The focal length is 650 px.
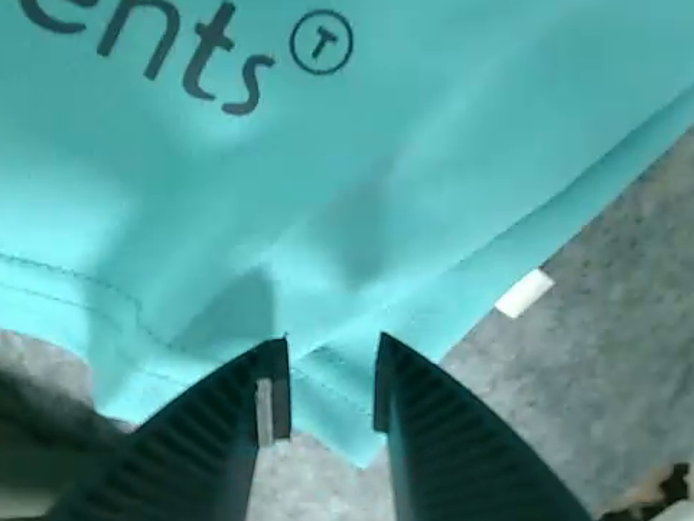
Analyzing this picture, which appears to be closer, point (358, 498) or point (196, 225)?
point (196, 225)

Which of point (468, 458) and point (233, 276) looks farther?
point (233, 276)

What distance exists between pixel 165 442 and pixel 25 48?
0.071 meters

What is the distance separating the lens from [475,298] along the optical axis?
0.161m

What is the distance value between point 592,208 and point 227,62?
3.53 inches

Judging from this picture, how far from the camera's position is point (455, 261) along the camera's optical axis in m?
0.151

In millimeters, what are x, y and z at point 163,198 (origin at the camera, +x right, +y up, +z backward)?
(-37, 12, -130)

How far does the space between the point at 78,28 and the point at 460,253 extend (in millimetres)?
90

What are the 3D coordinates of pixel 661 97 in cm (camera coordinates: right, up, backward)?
(6.7, 3.5, -14.2)

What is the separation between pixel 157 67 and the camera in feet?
0.387

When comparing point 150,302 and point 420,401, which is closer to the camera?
point 420,401

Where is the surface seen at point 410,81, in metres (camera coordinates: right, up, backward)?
(0.013, 0.036, -0.130)

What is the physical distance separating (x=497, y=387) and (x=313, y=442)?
0.053 meters

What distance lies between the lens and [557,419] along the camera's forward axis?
19.2 cm

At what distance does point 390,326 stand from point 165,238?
0.195 ft

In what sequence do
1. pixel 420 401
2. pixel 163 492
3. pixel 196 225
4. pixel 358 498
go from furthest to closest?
1. pixel 358 498
2. pixel 196 225
3. pixel 420 401
4. pixel 163 492

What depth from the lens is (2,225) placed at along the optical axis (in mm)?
122

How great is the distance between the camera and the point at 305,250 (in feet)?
0.454

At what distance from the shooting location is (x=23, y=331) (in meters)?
0.136

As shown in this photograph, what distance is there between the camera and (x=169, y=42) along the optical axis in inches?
4.57

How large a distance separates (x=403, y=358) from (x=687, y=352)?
10.7 centimetres

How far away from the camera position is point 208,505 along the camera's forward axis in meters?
0.089

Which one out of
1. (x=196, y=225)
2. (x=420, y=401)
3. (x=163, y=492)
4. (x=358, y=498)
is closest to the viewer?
(x=163, y=492)
